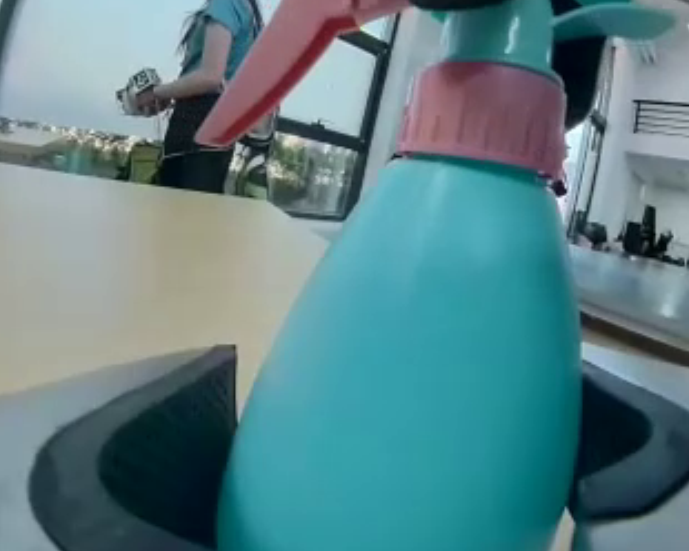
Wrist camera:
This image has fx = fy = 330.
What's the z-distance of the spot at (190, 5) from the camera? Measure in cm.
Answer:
Roughly 160 centimeters
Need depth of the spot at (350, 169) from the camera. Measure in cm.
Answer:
Roughly 273 centimeters
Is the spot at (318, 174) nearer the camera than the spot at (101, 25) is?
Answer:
No
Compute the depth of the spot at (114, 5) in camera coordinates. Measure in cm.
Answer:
Roughly 139 centimeters
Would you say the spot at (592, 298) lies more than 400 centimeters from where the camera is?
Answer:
No
